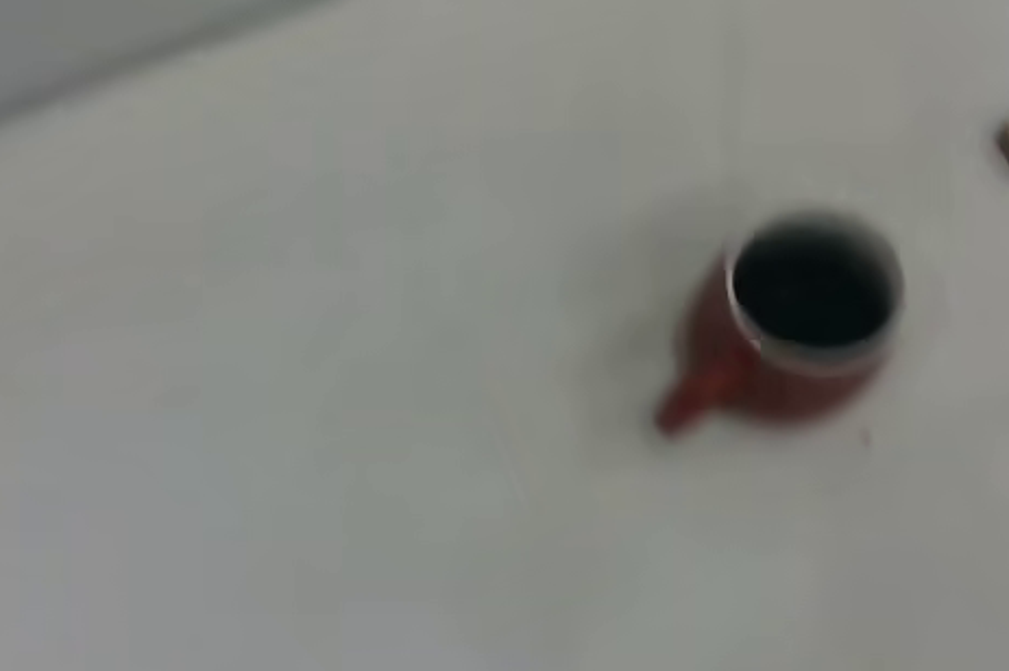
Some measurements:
Q: How wide is the red cup at (794, 316), so I know how far to open the claw? Use inches. Answer in JSON.
A: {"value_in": 3.5}
Q: What's the depth of the red cup at (794, 316) in this frame? Use inches. Answer in JSON.
A: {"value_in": 24.3}
